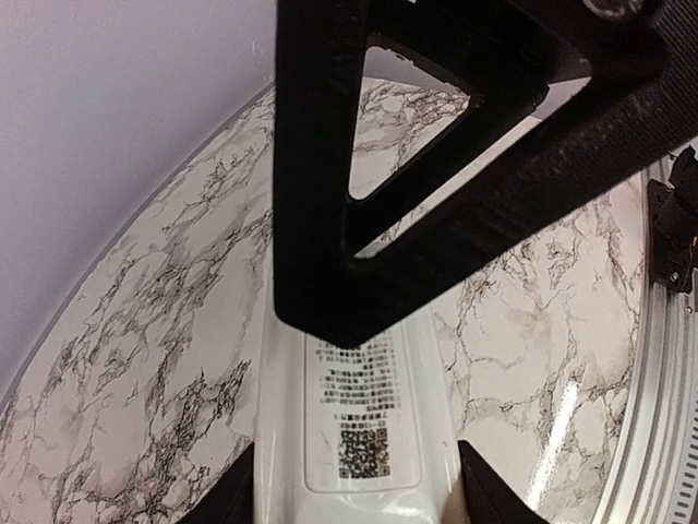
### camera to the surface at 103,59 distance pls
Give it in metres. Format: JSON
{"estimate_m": 0.383}

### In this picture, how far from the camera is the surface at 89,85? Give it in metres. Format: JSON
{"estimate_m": 0.385}

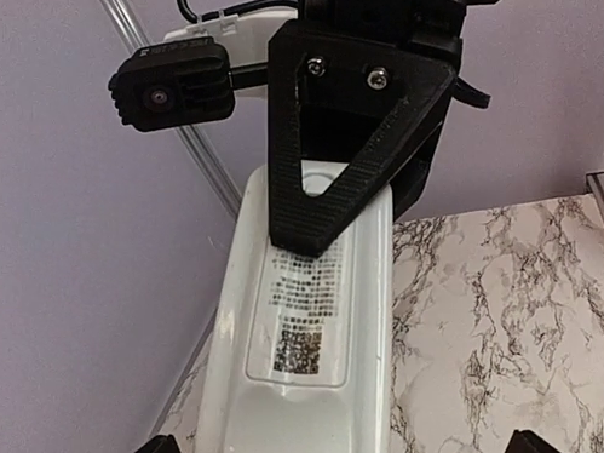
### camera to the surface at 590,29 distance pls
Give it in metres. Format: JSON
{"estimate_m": 0.470}

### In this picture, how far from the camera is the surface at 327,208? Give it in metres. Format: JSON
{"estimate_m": 0.112}

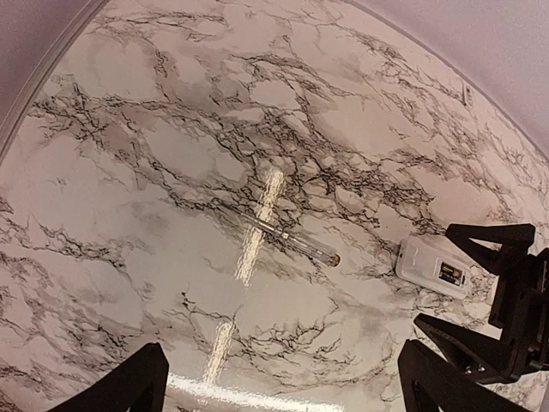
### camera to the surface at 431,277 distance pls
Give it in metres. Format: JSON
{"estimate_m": 0.309}

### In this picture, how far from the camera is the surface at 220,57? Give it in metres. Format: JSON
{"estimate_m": 0.302}

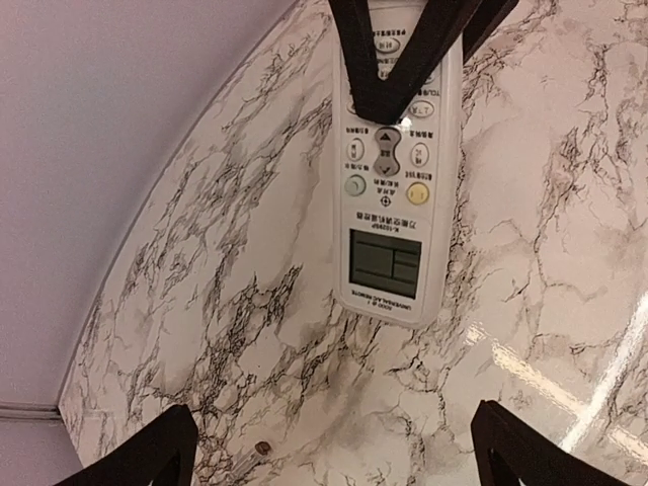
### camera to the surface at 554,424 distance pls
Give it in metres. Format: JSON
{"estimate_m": 0.203}

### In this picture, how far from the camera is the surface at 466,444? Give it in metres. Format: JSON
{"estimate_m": 0.228}

